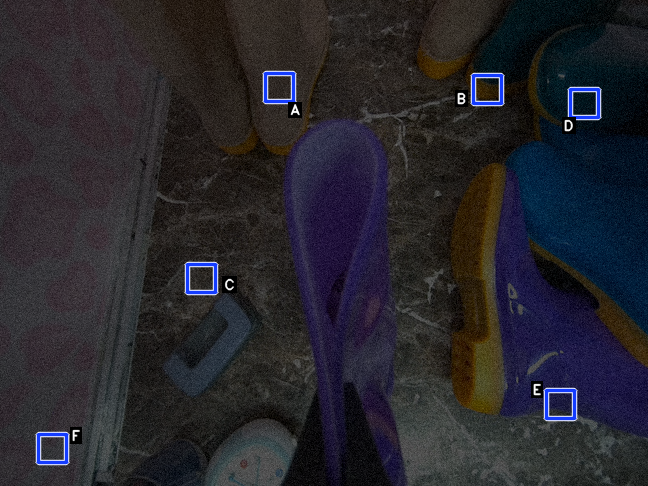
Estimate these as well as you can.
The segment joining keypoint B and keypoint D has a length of 12.4 cm.
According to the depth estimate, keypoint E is 25.4 cm from the camera.
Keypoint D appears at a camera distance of 25.0 cm.
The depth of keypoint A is 26.3 cm.
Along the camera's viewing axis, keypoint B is 35.0 cm out.
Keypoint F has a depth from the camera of 32.6 cm.
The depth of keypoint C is 34.6 cm.
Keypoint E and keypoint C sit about 40.7 cm from each other.
